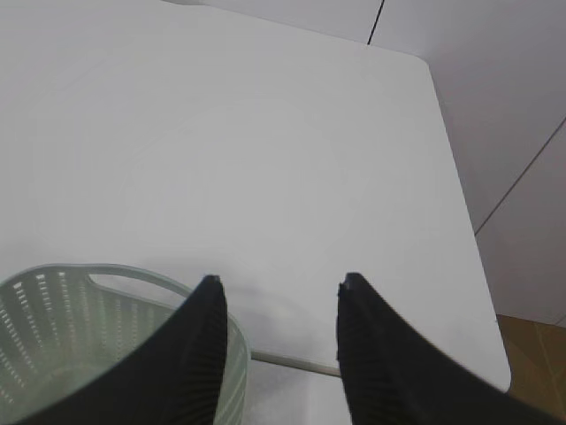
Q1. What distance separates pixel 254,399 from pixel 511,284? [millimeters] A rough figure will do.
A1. It's about 998 millimeters.

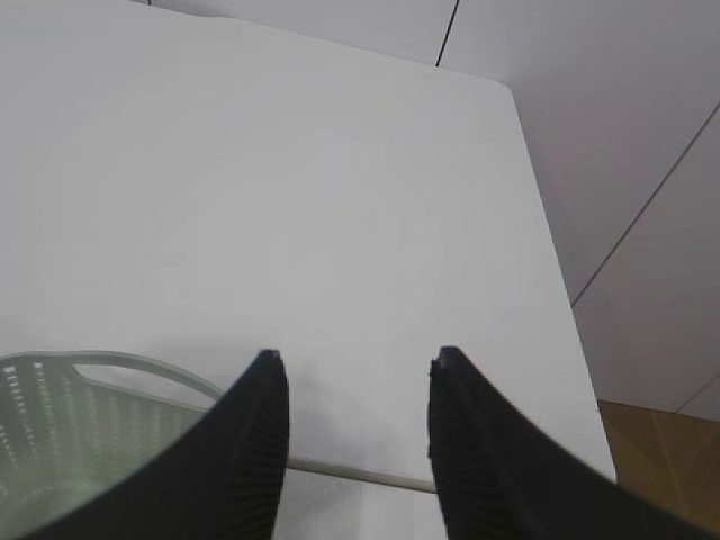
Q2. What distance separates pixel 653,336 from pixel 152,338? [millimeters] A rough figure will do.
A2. It's about 989 millimeters.

